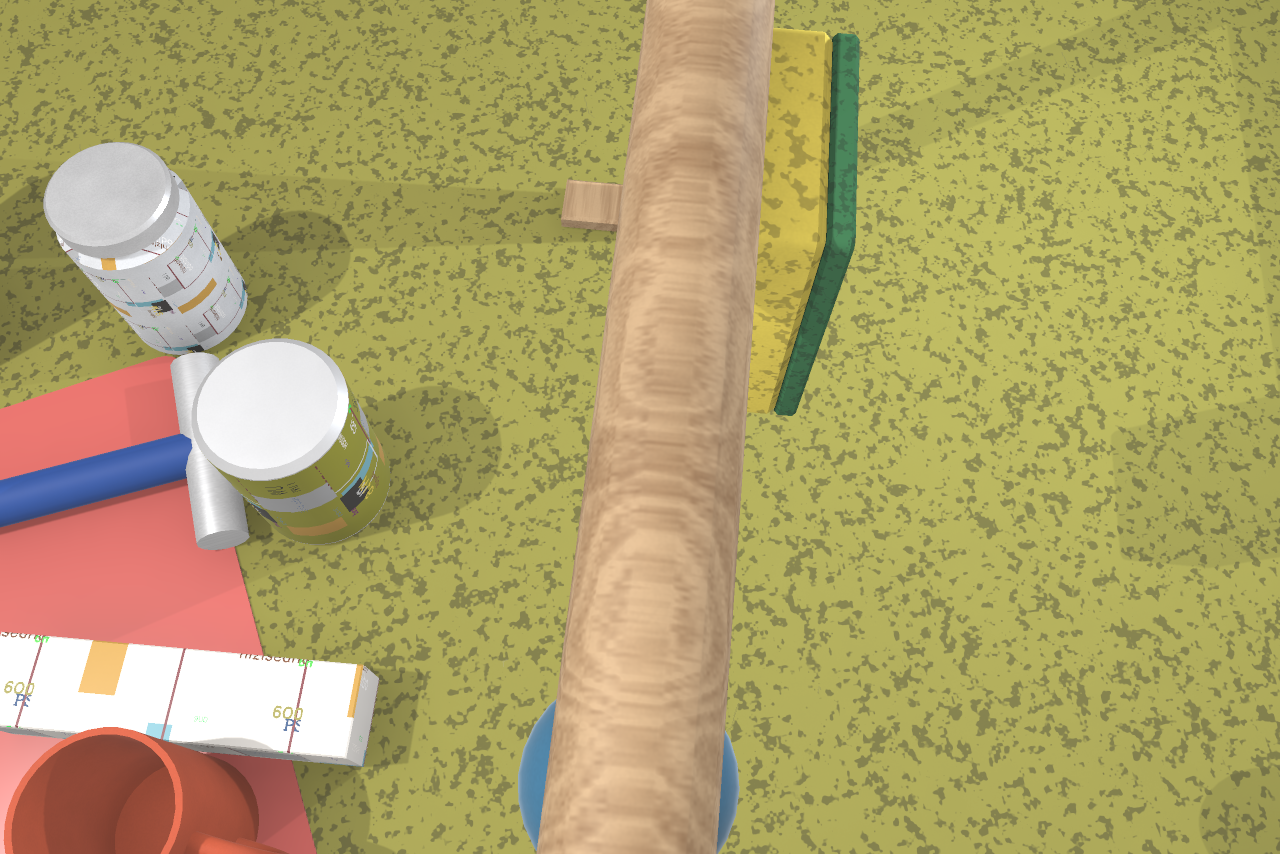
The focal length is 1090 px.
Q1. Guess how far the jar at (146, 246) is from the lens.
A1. Approx. 55.0 cm

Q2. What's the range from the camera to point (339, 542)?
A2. Approx. 60.4 cm

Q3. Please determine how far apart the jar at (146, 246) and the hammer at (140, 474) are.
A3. Approx. 12.7 cm

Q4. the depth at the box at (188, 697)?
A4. Approx. 53.0 cm

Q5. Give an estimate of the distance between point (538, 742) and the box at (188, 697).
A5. Approx. 38.9 cm

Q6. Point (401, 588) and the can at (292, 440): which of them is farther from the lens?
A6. Point (401, 588)

